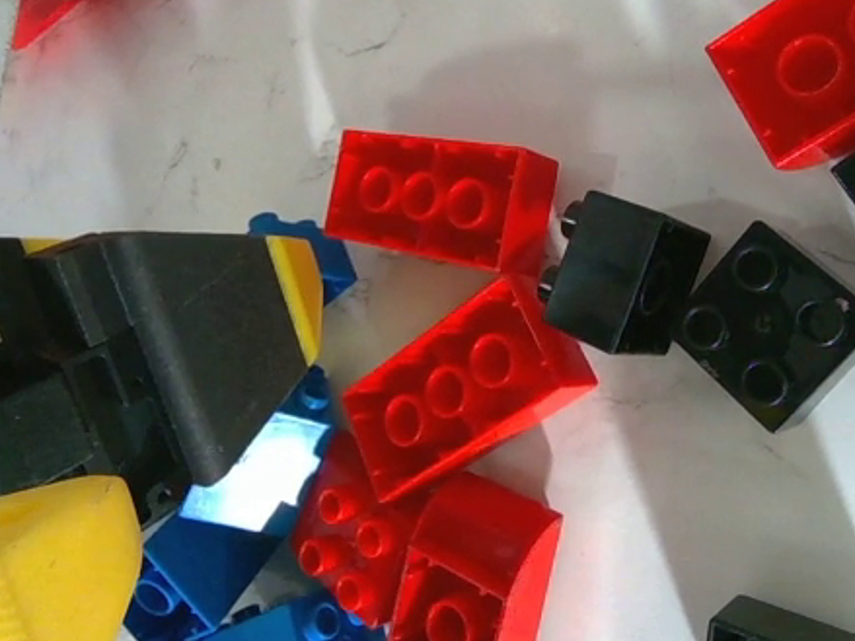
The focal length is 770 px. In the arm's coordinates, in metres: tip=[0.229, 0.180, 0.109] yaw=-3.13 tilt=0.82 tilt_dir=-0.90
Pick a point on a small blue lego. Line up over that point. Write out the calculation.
Small blue lego: at (258, 497)
Where the gripper would land: (753, 455)
Offset right in the image ≈ -0.132 m
Offset up in the image ≈ -0.017 m
Image right, in the arm's axes = (cos(yaw), sin(yaw)) = (cos(-3.13), sin(-3.13)) = (-1.000, -0.012)
Image up, in the arm's axes = (-sin(yaw), cos(yaw)) = (0.012, -1.000)
Move = offset right × image right + offset up × image up = -0.132 × (-1.000, -0.012) + (-0.017) × (0.012, -1.000) = (0.132, 0.019) m
New position = tip + move = (0.229, 0.180) + (0.132, 0.019) = (0.361, 0.199) m
Length of the move = √(0.132² + 0.019²) = 0.133 m
Lined up before the move (within 0.02 m)? 0.133 ≥ 0.02, so no
